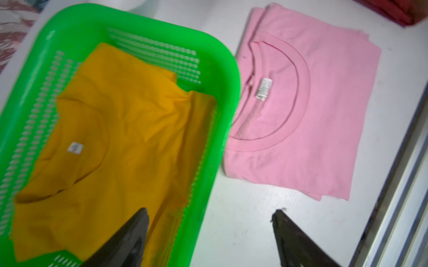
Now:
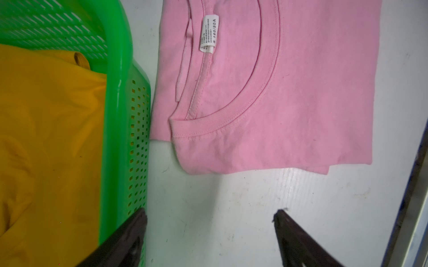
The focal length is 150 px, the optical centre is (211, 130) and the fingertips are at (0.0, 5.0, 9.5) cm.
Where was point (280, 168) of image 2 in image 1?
[290, 189]
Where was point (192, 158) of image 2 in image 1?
[234, 165]
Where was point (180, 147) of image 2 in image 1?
[227, 155]
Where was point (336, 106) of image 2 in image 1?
[333, 157]
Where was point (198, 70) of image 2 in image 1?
[251, 108]
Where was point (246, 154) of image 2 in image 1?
[270, 173]
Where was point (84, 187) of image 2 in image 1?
[145, 166]
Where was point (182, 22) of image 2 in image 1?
[245, 74]
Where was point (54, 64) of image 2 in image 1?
[158, 77]
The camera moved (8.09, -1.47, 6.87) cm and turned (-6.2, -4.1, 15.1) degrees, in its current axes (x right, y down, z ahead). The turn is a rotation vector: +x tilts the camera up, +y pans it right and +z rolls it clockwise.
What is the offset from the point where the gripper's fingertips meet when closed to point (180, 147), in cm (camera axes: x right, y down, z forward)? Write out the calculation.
Match in image 1: (227, 155)
Lens distortion: small
Without the rotation = (227, 155) rotated by (6.2, 4.1, -15.1) degrees = (241, 132)
Shift in x = 241 - 180 = 61 px
Pixels from centre = 241 - 211 = 30 px
Depth = (focal length × move right - pixels from centre × move ahead) / shift = (150 × 8.09 - 30 × 6.87) / 61 = (1213.5 - 206.1) / 61 = 1007.4 / 61 = 16.5 cm
Right of the camera ≈ -3.5 cm
Down from the camera ≈ 1.7 cm
Offset = (right, down, depth) - fingertips = (-3.5, 1.7, 16.5) - (0.0, 5.0, 9.5) = (-3.5, -3.3, 7.0) cm
Would closing now pinch that exact spot? no
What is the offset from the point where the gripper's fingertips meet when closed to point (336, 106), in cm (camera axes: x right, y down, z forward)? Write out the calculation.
Match in image 1: (333, 157)
Lens distortion: small, but non-square pixels can throw off triangulation
Estimated depth ≈ 15.6 cm
Right of the camera = (x - centre x) × depth / focal length = (336 - 211) × 15.6 / 150 = 13.0 cm
Down from the camera = (y - centre y) × depth / focal length = (106 - 130) × 15.6 / 150 = -2.5 cm
Offset = (right, down, depth) - fingertips = (13.0, -2.5, 15.6) - (0.0, 5.0, 9.5) = (13.0, -7.5, 6.1) cm
Would closing now pinch that exact spot? no
